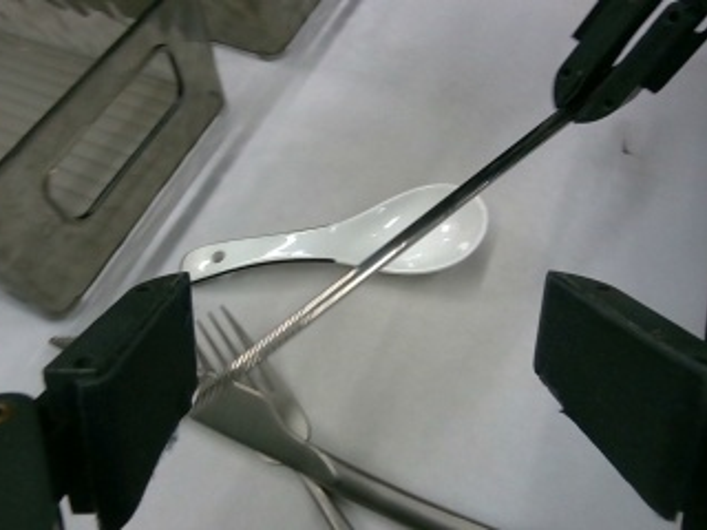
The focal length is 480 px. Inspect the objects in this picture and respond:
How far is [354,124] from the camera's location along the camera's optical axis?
0.850 ft

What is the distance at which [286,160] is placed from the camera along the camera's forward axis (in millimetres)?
247

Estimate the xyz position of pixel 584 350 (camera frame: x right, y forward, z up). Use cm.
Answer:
(4.1, 8.7, -1.5)

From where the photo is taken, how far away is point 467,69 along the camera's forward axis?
0.918 feet

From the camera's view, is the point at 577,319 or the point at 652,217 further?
the point at 652,217

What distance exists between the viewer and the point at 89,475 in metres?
0.063

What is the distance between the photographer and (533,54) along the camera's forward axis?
28.6 centimetres

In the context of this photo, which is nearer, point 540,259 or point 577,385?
point 577,385

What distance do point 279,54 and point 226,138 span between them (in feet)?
0.233

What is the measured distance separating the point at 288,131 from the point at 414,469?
0.177 meters

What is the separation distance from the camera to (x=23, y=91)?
27.0 cm

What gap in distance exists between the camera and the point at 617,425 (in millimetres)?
81

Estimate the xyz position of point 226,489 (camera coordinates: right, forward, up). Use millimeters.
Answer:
(-47, 173, -82)

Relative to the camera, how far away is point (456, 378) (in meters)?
0.193

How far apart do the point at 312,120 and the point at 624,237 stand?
0.539 feet

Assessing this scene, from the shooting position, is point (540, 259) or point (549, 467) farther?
point (540, 259)
